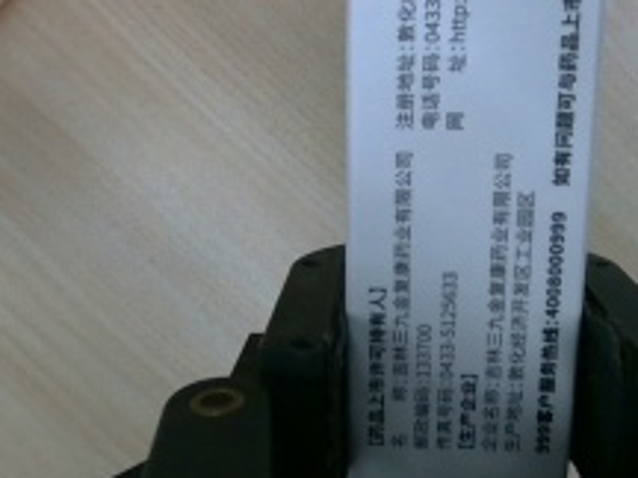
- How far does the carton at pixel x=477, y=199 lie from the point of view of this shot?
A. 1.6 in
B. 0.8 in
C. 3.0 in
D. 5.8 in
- C
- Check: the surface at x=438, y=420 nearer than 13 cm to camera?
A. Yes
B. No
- A
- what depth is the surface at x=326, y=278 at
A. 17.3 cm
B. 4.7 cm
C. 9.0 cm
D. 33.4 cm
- C
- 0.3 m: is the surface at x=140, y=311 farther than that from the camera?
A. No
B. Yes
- A
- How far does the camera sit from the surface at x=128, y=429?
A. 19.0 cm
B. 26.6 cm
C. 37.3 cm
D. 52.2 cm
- A
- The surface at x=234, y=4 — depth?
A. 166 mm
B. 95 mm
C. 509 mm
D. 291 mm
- A
